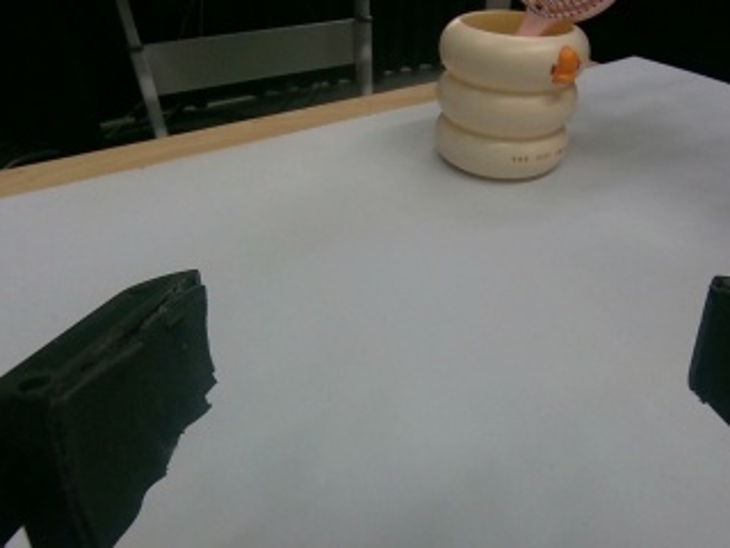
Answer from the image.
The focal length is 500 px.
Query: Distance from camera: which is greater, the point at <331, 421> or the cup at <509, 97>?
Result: the cup at <509, 97>
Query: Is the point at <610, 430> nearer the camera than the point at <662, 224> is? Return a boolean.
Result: true
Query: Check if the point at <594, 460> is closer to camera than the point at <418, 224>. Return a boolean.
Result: true
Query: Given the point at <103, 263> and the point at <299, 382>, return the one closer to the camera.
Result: the point at <299, 382>
